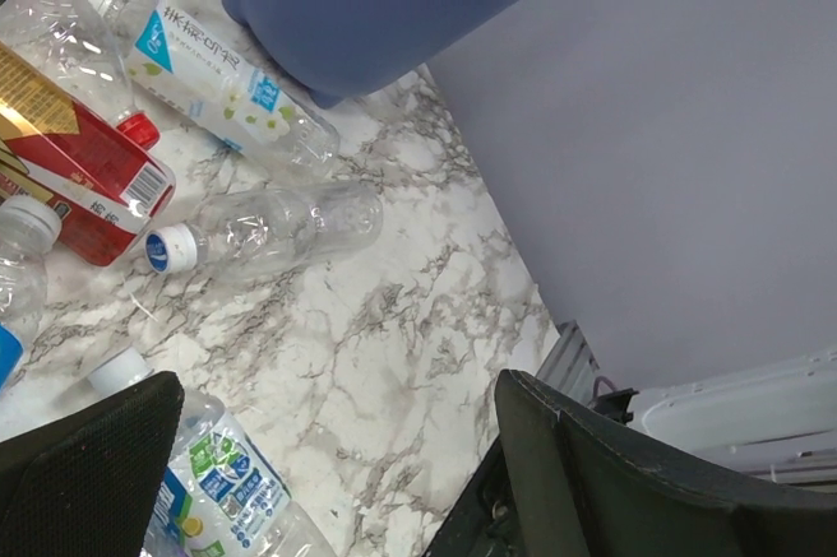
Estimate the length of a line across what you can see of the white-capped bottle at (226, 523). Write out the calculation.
Physical size ≈ 6.3 cm
Opposite edges: (189, 553), (282, 481)
Apparent size = √((282 − 189)² + (553 − 481)²) = 118 px
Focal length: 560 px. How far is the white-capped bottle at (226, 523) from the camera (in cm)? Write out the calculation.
Distance = focal length × physical size ÷ apparent size = 560 × 6.3 ÷ 118 = 29.9 cm
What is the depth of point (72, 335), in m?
0.332
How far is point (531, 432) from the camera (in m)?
0.122
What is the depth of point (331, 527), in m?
0.429
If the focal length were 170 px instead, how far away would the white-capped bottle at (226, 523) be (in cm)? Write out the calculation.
Distance = focal length × physical size ÷ apparent size = 170 × 6.3 ÷ 118 = 9.1 cm
